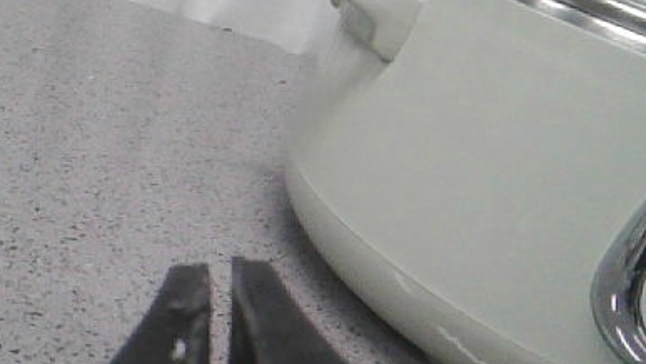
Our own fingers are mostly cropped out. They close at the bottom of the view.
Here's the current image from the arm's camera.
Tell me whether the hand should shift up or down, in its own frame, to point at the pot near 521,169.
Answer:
Down.
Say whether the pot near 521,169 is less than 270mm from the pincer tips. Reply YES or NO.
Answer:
YES.
